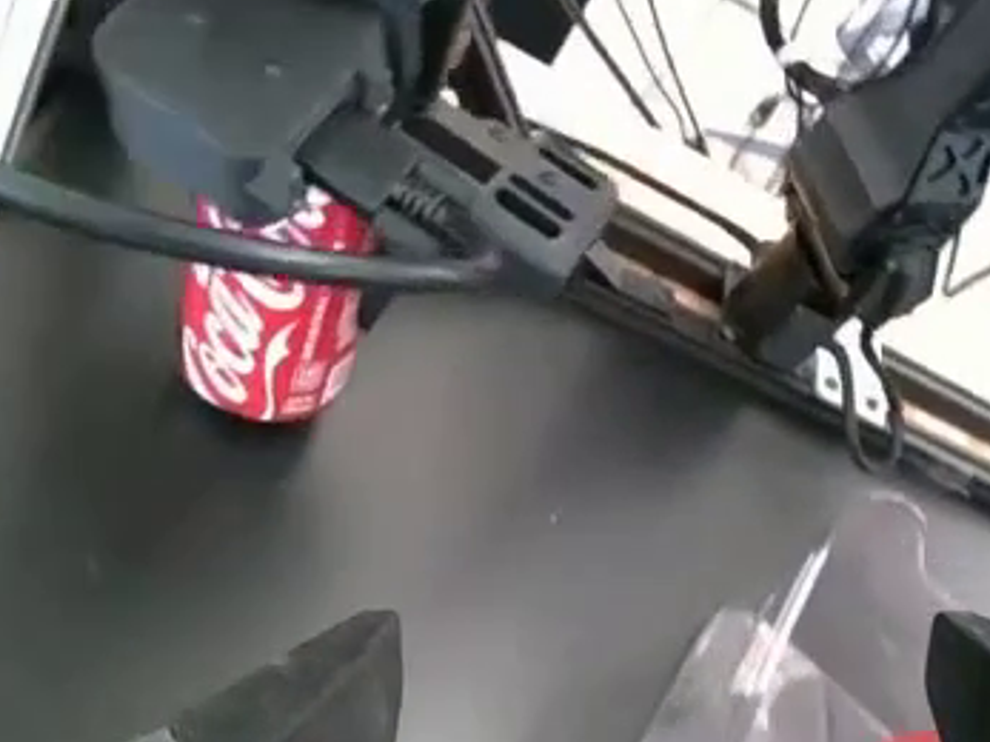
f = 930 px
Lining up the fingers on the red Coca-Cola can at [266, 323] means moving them 114 mm to the left and 1 mm up.
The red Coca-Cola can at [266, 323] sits 311 mm from the camera.
